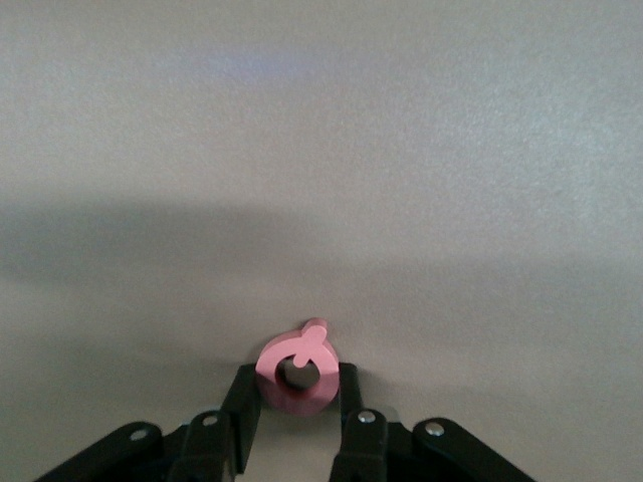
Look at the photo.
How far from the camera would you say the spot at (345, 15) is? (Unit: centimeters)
14.2
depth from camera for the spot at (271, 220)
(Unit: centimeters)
15.3
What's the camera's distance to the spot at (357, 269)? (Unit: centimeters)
15.4
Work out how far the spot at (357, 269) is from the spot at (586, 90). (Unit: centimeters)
10.7
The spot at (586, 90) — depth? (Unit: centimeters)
14.1
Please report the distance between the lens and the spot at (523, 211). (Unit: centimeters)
14.8
